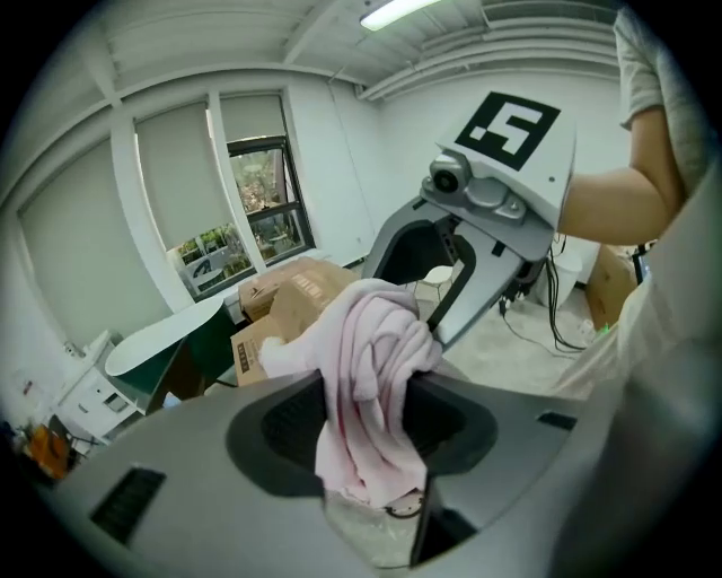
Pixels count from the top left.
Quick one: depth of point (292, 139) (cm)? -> 153.4
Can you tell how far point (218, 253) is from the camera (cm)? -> 162.1
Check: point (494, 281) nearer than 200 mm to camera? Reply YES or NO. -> YES
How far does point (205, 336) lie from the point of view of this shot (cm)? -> 103.6
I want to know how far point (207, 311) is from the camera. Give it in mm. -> 1145
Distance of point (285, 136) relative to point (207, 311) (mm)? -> 2098
